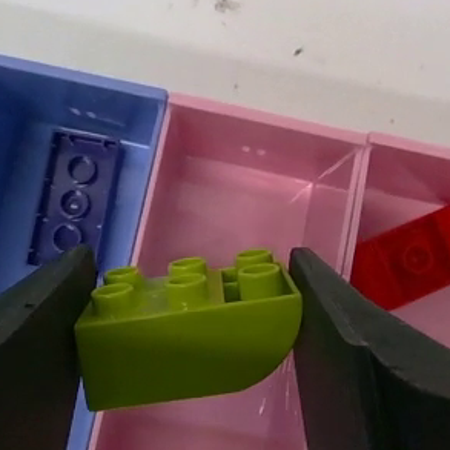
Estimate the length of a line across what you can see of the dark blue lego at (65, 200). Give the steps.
Actual span ≈ 3.2 cm
Edges: (42, 196), (108, 209)
Span in the image = √((108 − 42)² + (209 − 196)²) = 67 px
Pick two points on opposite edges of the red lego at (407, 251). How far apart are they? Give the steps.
Actual span ≈ 3.1 cm
Edges: (397, 227), (425, 294)
Span in the image = √((425 − 397)² + (294 − 227)²) = 73 px
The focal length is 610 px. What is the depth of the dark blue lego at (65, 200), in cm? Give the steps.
Depth = focal length × actual span / span in the image = 610 × 3.2 / 67 = 29.1 cm
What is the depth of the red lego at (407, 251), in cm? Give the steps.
Depth = focal length × actual span / span in the image = 610 × 3.1 / 73 = 25.9 cm
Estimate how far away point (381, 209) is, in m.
0.284
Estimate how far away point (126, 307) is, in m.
0.125
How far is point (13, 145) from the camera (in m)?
0.274
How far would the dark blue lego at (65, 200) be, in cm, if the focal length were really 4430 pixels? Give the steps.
Depth = focal length × actual span / span in the image = 4430 × 3.2 / 67 = 211.6 cm
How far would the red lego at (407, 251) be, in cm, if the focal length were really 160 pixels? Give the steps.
Depth = focal length × actual span / span in the image = 160 × 3.1 / 73 = 6.8 cm
